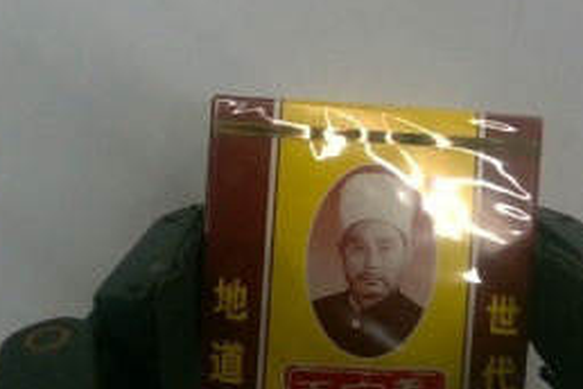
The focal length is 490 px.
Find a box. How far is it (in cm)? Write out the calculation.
Location: (369, 200)
Opposite edges: (203, 288), (528, 307)
Size in pixels = √((528 − 203)² + (307 − 288)²) = 326 px
Actual size ≈ 5.4 cm
Distance = focal length × actual size ÷ size in pixels = 490 × 5.4 ÷ 326 = 8.1 cm
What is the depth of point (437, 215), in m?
0.081
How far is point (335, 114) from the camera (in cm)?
7.9
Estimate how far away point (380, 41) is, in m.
0.111
